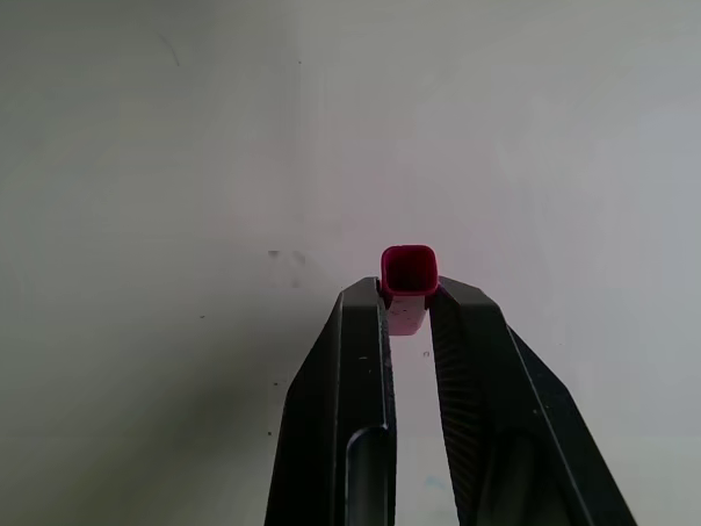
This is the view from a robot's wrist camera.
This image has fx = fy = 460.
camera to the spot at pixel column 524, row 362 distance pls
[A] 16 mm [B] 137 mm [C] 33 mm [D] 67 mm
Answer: [D] 67 mm
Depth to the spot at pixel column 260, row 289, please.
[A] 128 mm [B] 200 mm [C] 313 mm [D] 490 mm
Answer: [A] 128 mm
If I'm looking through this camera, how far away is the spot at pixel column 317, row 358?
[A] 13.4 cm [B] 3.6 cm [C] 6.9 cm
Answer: [C] 6.9 cm
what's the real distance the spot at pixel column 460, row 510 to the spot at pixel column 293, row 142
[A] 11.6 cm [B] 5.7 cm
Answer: [A] 11.6 cm
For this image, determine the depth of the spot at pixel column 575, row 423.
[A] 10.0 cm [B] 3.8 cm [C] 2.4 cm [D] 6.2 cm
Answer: [D] 6.2 cm
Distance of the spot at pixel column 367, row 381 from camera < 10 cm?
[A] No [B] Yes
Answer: [B] Yes
